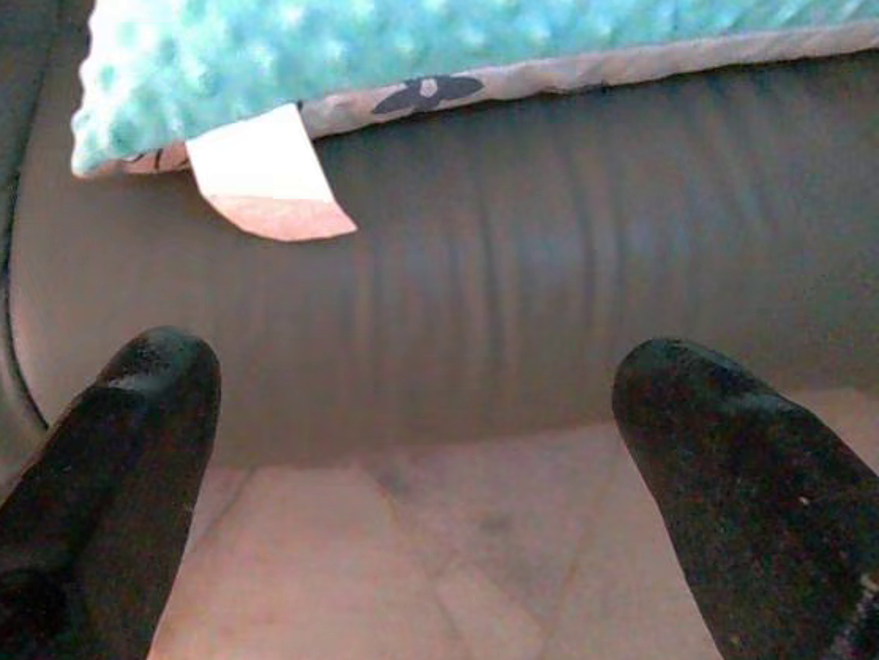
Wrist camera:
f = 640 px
1. Before I do anything, I need to know how wide the white label is.
approximately 45 mm
2. Find the depth of the white label.
approximately 237 mm
